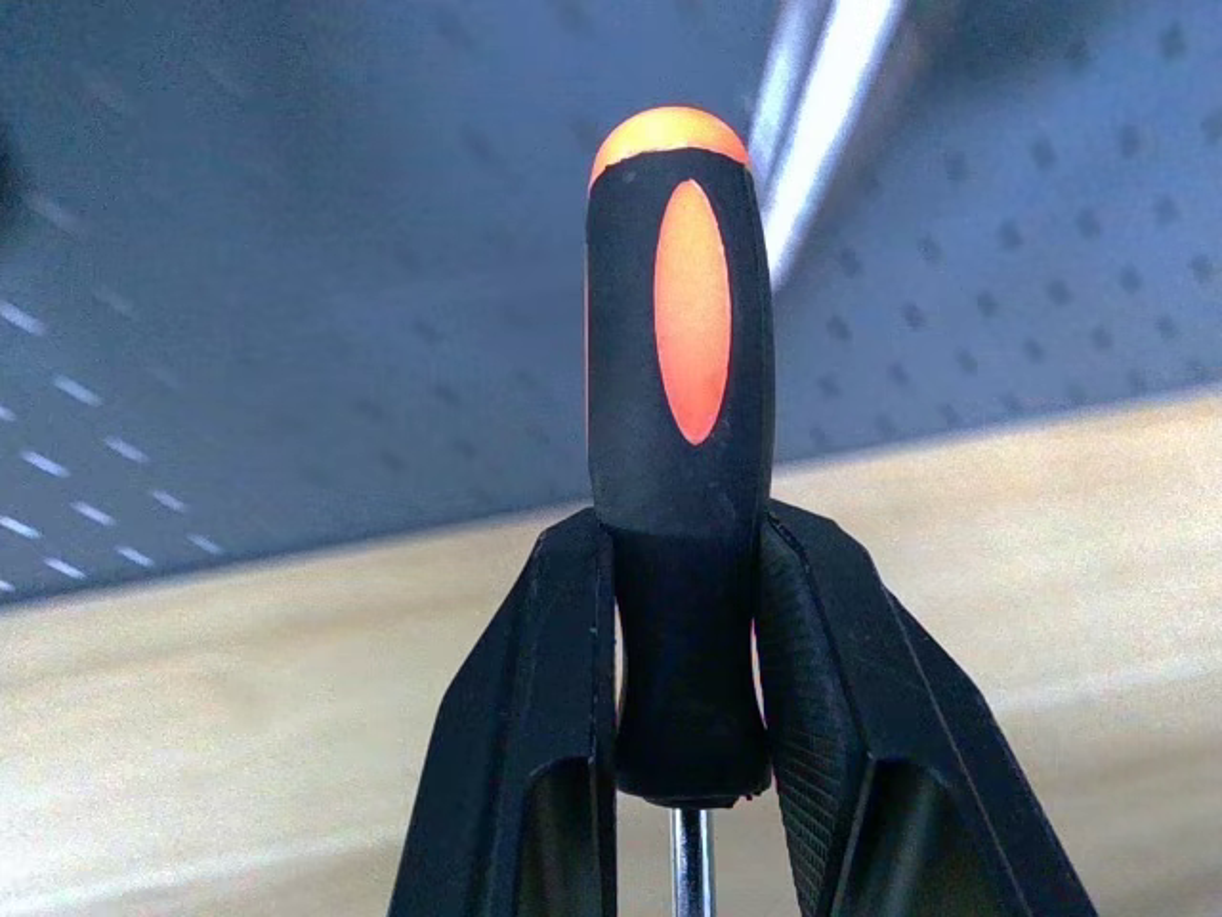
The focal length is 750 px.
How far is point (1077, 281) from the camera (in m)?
0.26
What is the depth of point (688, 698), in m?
0.09
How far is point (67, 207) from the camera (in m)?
0.19
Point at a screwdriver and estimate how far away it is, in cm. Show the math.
Pixel: (680, 438)
Endpoints: (597, 513), (761, 510)
Apparent size = sqrt((761 - 597)^2 + (513 - 510)^2) = 164 px
Physical size ≈ 1.9 cm
Depth = focal length * physical size / apparent size = 750 * 1.9 / 164 = 8.7 cm
